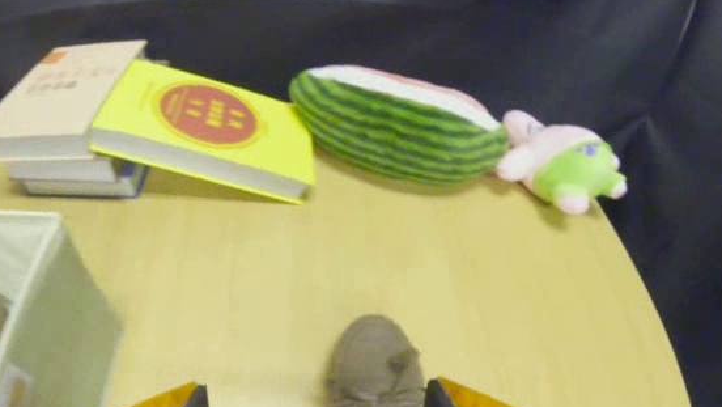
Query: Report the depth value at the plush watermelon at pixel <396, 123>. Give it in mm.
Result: ~520 mm
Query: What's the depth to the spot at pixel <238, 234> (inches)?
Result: ~18.4 in
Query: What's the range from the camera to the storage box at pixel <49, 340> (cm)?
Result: ~21.8 cm
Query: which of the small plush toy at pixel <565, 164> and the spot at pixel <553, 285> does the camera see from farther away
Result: The small plush toy at pixel <565, 164>
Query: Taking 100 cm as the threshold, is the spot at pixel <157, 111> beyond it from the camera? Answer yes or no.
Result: No
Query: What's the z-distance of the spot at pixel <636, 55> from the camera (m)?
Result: ~0.790 m
